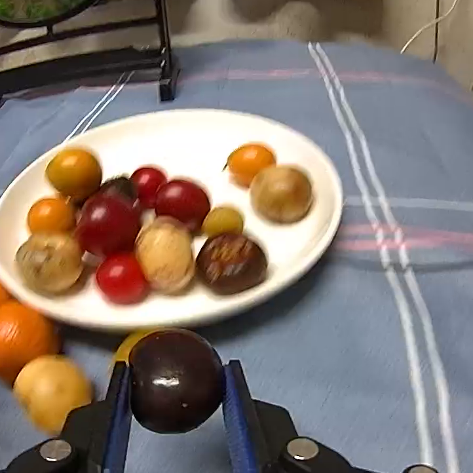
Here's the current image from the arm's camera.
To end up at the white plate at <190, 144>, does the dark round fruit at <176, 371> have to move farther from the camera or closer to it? Farther.
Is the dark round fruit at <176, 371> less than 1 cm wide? No.
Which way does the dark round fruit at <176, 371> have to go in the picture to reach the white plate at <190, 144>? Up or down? Up.
